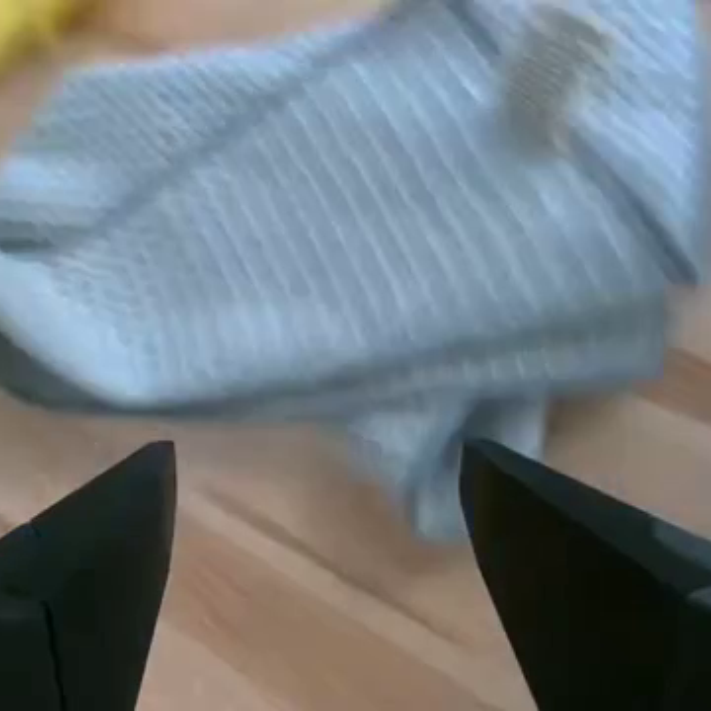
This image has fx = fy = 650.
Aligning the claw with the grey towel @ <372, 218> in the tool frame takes 0.024 m right and 0.026 m up.
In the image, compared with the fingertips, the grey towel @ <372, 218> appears higher.
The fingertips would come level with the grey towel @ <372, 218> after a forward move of 0.112 m.
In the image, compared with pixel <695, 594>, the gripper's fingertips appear higher.
